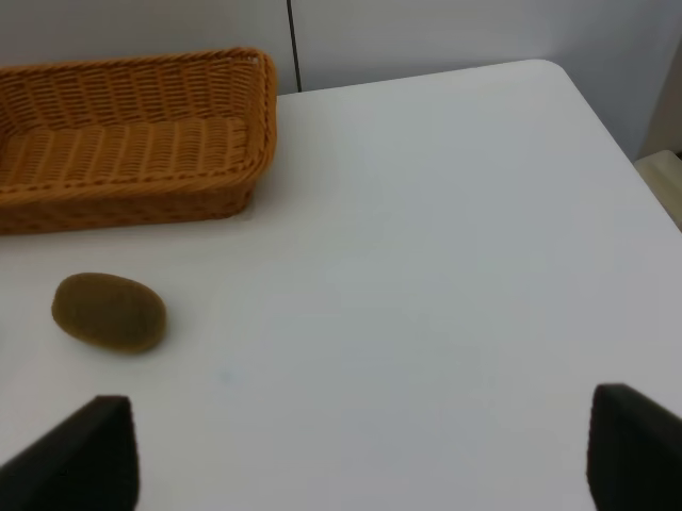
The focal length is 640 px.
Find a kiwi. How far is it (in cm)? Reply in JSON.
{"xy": [114, 313], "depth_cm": 43.0}
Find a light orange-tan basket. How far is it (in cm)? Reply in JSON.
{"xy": [160, 138], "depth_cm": 62.7}
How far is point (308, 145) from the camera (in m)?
0.615
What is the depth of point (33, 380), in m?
0.448
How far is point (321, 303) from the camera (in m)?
0.477
